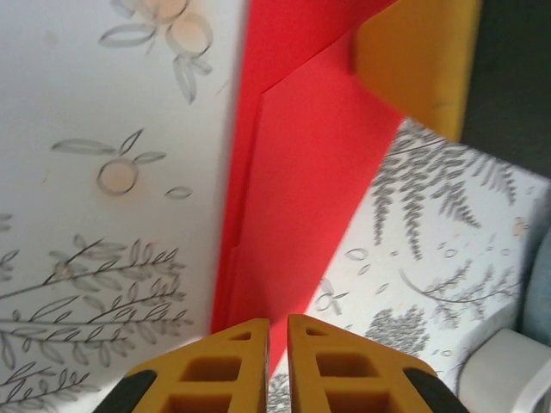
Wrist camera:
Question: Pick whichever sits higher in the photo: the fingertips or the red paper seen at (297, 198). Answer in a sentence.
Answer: The red paper seen at (297, 198) is higher in the photo.

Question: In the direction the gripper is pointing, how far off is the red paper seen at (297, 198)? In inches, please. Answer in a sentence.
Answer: The axial distance from the jaws to the red paper seen at (297, 198) is 1.0 in.

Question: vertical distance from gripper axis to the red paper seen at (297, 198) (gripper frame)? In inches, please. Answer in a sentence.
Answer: The TCP, moving up or down in the tool frame to center on the red paper seen at (297, 198), needs to go 1.2 in up.

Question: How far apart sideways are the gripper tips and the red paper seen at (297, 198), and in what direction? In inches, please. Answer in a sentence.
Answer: The sideways correction needed to align the end effector with the red paper seen at (297, 198) is 0.2 in right.

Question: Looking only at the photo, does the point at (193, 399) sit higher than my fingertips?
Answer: No.

